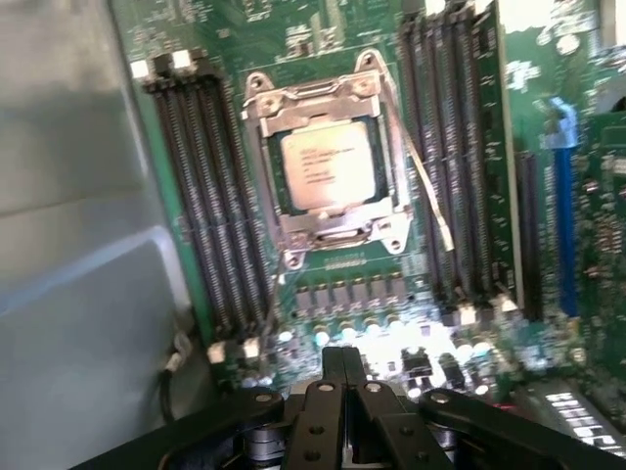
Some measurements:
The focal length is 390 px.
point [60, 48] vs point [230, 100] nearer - point [60, 48]
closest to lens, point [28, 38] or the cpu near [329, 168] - point [28, 38]
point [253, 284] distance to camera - 8.5 inches
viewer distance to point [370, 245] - 8.2 inches
